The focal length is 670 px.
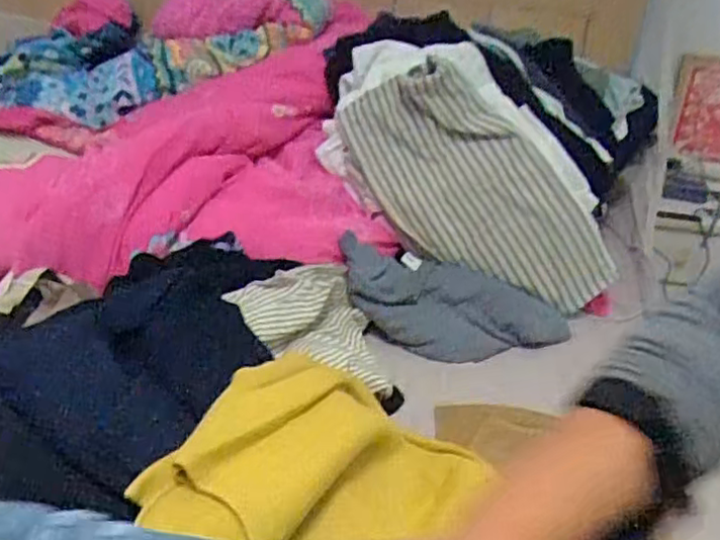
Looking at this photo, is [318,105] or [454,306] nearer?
[454,306]

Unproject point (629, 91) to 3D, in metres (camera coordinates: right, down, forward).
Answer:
(0.522, -0.346, 1.316)

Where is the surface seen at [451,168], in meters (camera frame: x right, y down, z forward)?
(0.151, -0.169, 1.116)

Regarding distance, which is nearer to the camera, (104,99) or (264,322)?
(264,322)

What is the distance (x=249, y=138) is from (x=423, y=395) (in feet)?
1.574

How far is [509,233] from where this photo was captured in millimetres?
1121

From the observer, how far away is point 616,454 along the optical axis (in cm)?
32.9

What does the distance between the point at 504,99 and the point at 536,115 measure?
0.241 ft

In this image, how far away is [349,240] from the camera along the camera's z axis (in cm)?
99.8

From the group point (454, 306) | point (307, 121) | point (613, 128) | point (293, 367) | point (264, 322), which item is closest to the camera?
point (293, 367)

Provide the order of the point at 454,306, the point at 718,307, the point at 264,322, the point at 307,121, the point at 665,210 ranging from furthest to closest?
the point at 665,210
the point at 307,121
the point at 454,306
the point at 264,322
the point at 718,307

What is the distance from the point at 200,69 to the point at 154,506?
89.3 centimetres

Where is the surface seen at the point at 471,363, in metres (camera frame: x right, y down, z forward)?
(0.169, 0.142, 1.020)

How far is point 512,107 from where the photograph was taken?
1154 millimetres

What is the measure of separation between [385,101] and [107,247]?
49.3 centimetres

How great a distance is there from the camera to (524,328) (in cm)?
106.4

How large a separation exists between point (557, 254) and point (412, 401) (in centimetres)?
40.4

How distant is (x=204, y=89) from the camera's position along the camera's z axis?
1.218m

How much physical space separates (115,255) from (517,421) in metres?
0.580

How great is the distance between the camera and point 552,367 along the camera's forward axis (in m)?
1.070

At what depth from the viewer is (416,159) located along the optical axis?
3.649 feet

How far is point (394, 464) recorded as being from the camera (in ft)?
2.473

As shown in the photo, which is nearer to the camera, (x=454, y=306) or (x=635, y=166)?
(x=454, y=306)
